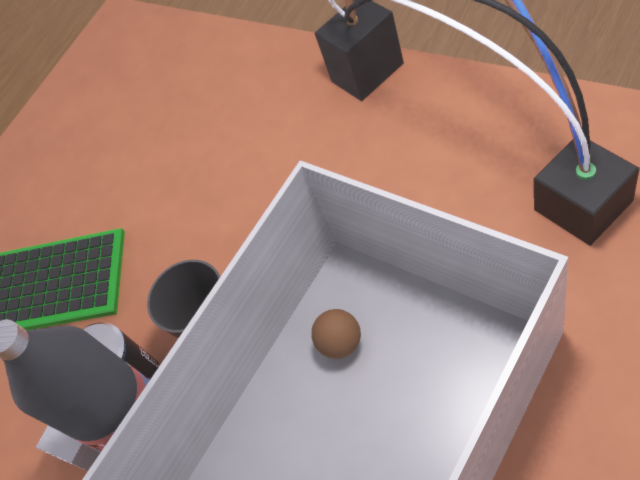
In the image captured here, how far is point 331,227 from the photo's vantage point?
0.901m

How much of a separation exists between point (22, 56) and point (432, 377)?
2.047m

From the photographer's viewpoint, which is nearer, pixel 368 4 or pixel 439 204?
pixel 439 204

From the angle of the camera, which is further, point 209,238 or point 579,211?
point 209,238

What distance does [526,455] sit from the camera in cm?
75.0

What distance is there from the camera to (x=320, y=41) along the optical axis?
1003 mm

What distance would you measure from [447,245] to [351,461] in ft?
0.833

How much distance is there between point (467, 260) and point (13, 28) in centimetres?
219.7

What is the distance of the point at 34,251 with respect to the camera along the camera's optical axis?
1.040 meters

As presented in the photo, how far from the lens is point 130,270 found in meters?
1.001

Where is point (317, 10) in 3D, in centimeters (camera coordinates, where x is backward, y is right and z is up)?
(-212.9, -0.7, 66.6)

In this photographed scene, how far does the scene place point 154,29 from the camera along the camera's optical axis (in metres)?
1.249

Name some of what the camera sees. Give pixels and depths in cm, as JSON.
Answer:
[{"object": "ball", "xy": [336, 333], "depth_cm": 81.1}]

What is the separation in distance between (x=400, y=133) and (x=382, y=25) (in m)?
0.146

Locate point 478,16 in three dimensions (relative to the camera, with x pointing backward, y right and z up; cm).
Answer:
(-195.6, 42.3, 59.6)

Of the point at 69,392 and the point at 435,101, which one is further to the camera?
the point at 435,101

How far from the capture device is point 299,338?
88.0 cm

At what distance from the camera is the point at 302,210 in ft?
2.727
